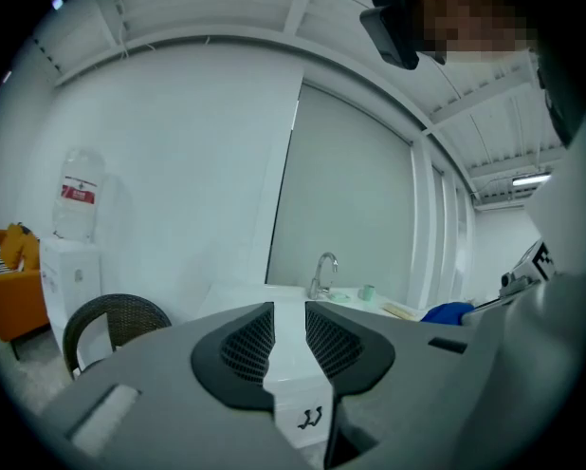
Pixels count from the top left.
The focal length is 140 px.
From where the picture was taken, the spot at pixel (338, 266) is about 1.040 meters away.
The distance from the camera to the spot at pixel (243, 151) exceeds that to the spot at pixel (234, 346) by 0.646 meters.
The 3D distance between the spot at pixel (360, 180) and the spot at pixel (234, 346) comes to 1.343 meters.
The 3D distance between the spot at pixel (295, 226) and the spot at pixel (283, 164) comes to 0.397 meters.
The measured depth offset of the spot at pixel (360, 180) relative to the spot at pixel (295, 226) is 0.181 meters.
